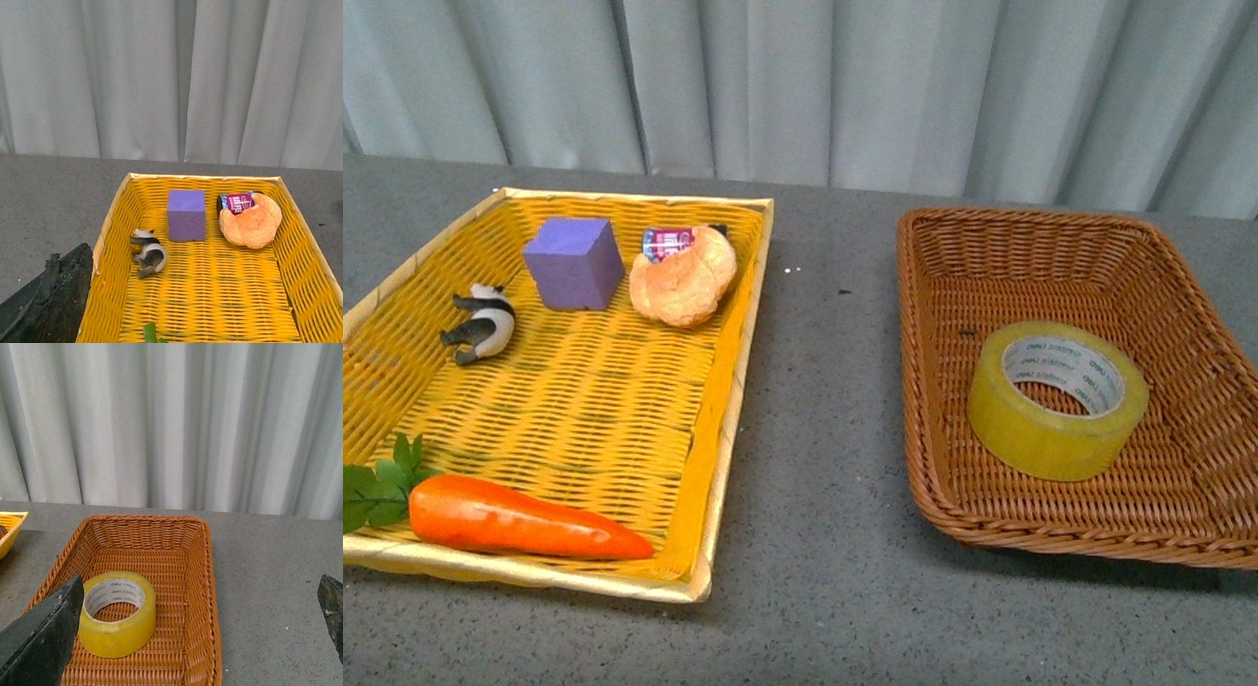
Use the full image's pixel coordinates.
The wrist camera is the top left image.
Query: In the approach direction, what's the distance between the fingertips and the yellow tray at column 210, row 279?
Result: approximately 24.4 centimetres
